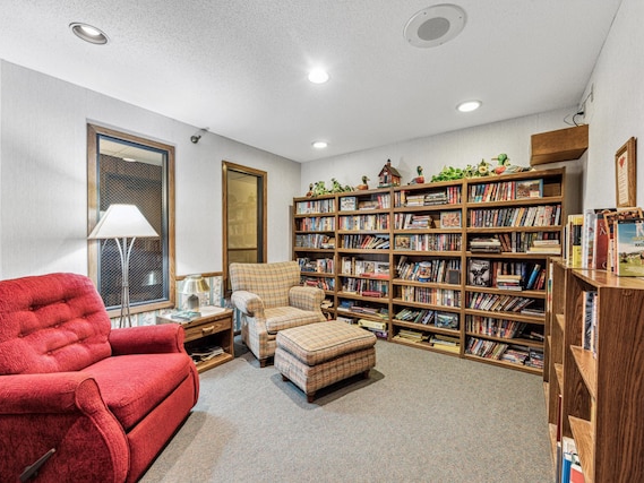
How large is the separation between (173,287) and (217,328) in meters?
0.67

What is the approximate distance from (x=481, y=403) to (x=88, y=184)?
348 centimetres

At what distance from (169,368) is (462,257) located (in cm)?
264

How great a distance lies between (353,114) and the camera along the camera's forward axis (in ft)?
8.95

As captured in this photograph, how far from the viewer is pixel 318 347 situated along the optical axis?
209 cm

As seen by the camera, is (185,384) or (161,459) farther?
(185,384)

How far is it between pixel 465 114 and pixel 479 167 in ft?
1.72

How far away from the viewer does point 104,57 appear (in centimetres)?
190

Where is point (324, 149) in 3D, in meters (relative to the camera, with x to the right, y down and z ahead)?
(0.04, -1.23, 3.81)

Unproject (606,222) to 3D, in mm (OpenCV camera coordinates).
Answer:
(1118, -76, 1093)

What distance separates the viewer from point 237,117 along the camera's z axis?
2.80m

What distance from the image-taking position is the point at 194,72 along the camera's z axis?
207 cm

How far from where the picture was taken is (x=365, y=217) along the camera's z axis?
141 inches

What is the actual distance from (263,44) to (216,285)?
2.45 metres

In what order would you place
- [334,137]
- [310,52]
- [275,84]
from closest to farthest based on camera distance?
[310,52] → [275,84] → [334,137]

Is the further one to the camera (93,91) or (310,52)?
(93,91)

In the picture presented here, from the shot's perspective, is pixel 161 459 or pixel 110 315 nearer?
pixel 161 459

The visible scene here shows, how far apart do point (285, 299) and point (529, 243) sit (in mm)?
2530

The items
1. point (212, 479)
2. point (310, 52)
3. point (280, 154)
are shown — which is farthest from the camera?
point (280, 154)

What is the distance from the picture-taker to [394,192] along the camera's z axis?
331 cm

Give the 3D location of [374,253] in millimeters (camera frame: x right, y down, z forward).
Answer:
(675, 158, 3643)

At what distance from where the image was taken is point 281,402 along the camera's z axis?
6.84 feet

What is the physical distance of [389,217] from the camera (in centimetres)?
333
